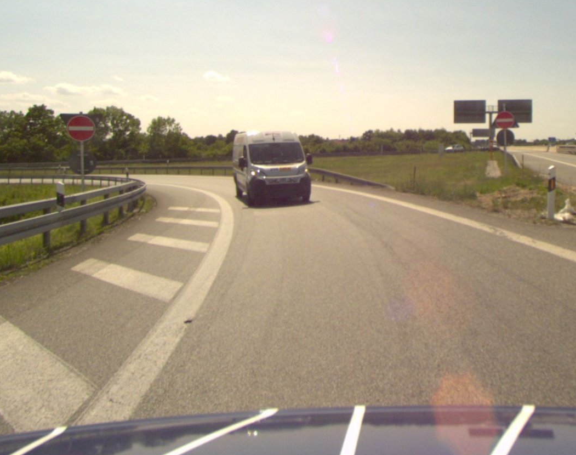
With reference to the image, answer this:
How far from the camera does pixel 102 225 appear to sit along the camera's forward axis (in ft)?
47.5

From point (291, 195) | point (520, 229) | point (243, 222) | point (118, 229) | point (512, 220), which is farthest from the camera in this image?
point (291, 195)

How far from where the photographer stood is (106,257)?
987 centimetres

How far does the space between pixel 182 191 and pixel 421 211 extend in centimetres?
1792

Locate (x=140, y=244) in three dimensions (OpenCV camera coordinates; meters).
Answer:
(-2.94, 0.30, 11.09)

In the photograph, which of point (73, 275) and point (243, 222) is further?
point (243, 222)

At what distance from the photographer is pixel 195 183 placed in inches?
1321

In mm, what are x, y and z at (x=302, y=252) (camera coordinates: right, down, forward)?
(321, 402, 8722)

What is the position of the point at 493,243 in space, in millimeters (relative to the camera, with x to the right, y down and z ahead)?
(3463, 288, 8023)

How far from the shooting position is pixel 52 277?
8.51 metres

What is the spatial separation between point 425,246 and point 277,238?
325cm

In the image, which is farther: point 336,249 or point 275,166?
point 275,166

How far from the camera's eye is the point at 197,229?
1260 centimetres

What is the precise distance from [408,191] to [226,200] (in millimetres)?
7115

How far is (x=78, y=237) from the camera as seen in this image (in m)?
12.5

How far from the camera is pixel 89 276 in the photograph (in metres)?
8.38

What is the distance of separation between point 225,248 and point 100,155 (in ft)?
249

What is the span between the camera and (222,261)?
28.3 feet

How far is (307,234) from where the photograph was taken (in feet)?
34.7

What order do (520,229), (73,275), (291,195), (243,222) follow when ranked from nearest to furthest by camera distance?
(73,275)
(520,229)
(243,222)
(291,195)

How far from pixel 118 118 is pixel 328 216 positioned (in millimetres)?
76706

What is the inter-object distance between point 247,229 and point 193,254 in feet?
8.48

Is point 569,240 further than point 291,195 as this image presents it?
No
